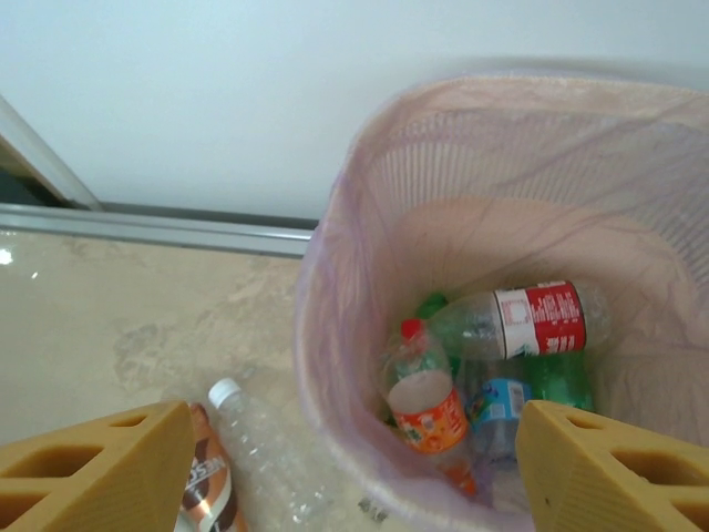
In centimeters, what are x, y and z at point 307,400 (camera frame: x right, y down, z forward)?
(-1.8, 5.5, 17.5)

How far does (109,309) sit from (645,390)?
1.924ft

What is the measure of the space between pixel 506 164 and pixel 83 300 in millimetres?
547

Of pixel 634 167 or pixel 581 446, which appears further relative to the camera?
pixel 634 167

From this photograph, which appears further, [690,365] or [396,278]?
[396,278]

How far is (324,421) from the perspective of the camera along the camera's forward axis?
170 mm

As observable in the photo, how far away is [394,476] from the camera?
0.530ft

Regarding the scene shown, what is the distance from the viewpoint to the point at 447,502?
6.10 inches

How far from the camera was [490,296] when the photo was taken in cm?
40.0

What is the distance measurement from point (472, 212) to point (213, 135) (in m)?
0.353

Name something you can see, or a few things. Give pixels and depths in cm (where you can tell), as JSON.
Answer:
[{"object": "clear white-capped bottle", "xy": [259, 443]}, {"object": "bin", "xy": [355, 276]}, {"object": "red-labelled bottle", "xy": [531, 320], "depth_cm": 37.0}]

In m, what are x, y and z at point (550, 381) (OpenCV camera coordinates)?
(0.180, 0.108, 0.394)

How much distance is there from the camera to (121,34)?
1.466ft

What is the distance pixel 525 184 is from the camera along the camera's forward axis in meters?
0.336

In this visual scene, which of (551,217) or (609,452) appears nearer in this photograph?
(609,452)

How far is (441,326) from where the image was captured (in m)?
0.409

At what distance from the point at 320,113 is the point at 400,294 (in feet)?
0.737

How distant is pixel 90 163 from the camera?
0.656 meters
